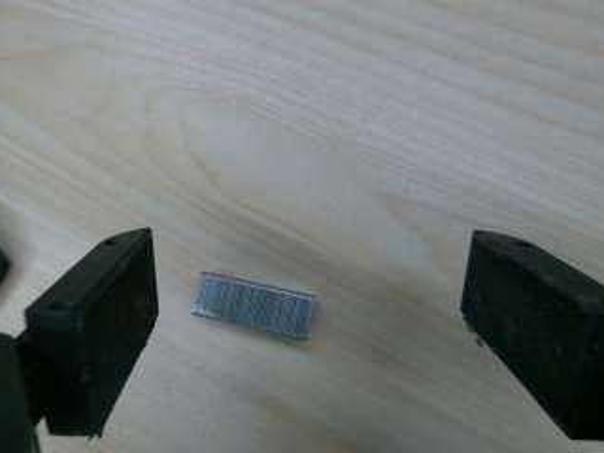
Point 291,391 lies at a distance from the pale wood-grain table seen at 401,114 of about 9.2 cm.
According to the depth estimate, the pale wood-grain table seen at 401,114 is 13.2 cm from the camera.
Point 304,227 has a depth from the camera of 12.9 cm.
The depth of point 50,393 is 6.2 cm.
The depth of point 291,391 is 12.4 cm.
